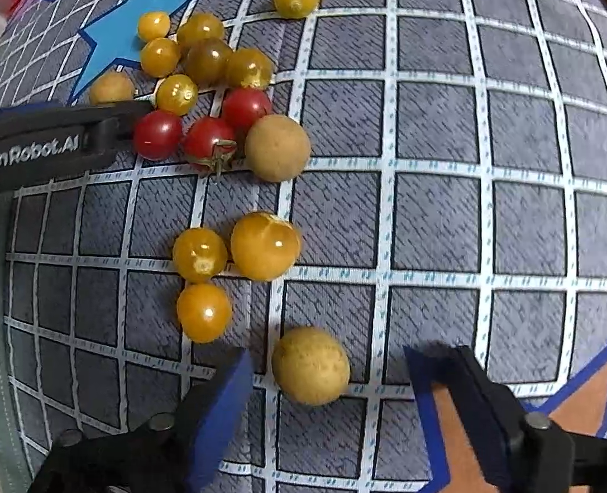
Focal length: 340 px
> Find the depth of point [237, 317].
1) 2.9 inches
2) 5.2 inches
2) 5.2 inches
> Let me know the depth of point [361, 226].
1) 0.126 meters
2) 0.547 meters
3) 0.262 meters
1) 0.126 meters
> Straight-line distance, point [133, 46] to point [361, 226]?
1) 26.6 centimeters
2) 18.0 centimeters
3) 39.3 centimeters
2) 18.0 centimeters
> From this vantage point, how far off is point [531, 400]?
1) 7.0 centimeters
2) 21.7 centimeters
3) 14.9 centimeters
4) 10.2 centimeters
4) 10.2 centimeters
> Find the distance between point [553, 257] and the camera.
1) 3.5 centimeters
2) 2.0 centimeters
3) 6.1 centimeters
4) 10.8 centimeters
4) 10.8 centimeters
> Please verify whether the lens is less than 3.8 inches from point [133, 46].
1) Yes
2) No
2) No
